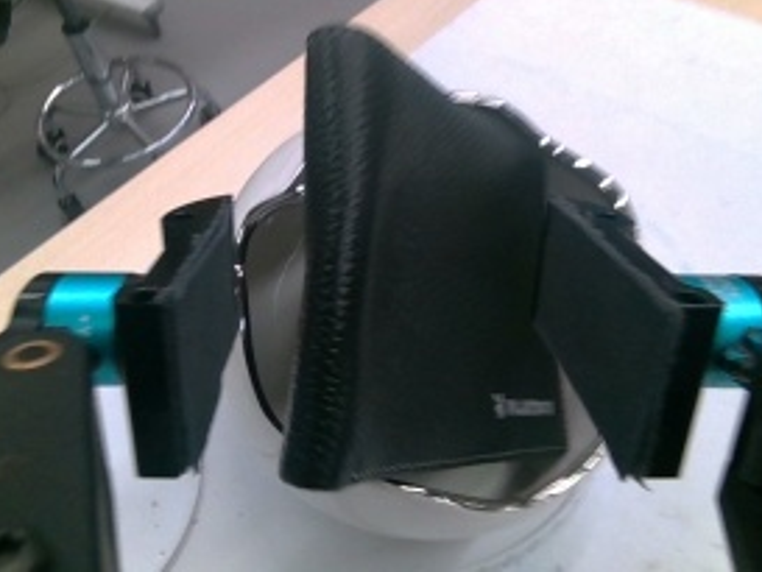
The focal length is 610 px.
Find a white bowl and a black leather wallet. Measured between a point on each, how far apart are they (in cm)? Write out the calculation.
White bowl: at (442, 520), depth ≈ 15.2 cm
Black leather wallet: at (414, 294), depth ≈ 13.9 cm
Difference in the image plane ≈ 5.9 cm
Depth difference = 15.2 - 13.9 = 1.3 cm
Straight-line distance = √(difference in the image plane² + depth difference²) = √(5.9² + 1.3²) = 6.0 cm
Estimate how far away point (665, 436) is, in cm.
8.0
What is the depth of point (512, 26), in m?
0.40
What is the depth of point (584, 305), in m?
0.10
